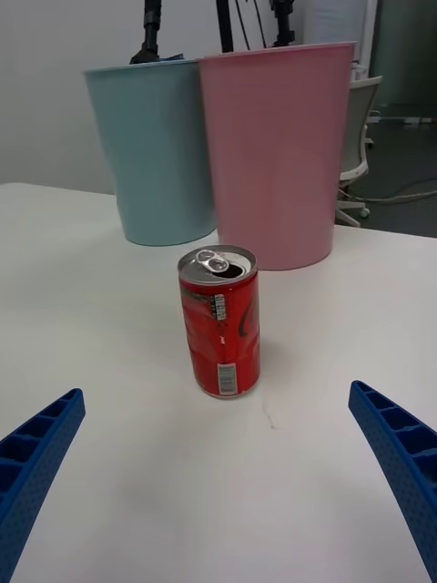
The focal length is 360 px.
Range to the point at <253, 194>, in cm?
roughly 38.2 cm
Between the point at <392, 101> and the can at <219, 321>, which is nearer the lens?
the can at <219, 321>
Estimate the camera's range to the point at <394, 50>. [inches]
roughly 218.0 in
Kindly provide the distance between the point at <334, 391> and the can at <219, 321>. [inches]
roughly 4.4 in
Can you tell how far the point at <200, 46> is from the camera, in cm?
roughly 216.6 cm
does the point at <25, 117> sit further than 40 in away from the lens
yes
